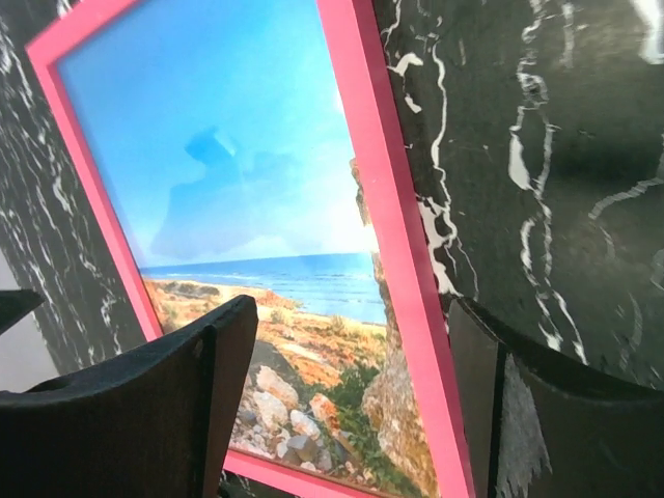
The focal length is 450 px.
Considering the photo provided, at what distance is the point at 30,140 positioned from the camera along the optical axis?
20.38 inches

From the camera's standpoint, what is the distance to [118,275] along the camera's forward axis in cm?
50.8

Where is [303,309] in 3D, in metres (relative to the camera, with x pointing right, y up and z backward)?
(-0.020, -0.044, -0.331)

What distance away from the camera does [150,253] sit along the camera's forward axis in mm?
432

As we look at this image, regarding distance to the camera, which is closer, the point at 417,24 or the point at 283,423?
the point at 417,24

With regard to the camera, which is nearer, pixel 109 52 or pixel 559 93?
pixel 559 93

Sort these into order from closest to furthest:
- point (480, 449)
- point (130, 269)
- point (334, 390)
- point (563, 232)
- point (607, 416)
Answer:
point (607, 416), point (480, 449), point (563, 232), point (334, 390), point (130, 269)

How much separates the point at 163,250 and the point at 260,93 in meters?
0.194

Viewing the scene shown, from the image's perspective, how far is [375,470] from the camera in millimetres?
347

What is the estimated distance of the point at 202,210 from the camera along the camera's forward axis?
0.361m

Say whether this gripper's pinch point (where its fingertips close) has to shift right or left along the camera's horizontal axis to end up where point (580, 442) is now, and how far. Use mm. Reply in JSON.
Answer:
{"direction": "right", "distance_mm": 26}

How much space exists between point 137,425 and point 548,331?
21.6 cm

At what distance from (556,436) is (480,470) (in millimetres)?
51

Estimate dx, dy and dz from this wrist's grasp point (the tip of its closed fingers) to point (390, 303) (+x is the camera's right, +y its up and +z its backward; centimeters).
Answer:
(3.1, -1.5, -13.1)

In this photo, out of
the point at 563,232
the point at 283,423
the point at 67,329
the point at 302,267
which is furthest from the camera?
the point at 67,329

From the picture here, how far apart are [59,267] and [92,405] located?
61.4 cm

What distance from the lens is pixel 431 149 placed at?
238 mm

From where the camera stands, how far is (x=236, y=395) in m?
0.129

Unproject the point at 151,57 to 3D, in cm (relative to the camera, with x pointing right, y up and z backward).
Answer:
(-12.9, 13.8, -33.7)

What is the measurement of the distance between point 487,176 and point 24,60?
18.55 inches

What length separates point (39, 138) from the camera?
1.652 feet

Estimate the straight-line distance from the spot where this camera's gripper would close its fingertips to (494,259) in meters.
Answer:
0.121

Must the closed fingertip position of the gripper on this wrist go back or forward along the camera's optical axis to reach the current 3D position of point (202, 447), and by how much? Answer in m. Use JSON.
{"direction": "back", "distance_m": 0.045}

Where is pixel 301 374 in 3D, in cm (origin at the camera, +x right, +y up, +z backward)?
(-2.4, -9.9, -36.0)

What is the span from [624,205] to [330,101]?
0.527ft

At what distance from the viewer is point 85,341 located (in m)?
0.635

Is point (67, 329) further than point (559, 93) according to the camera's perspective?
Yes
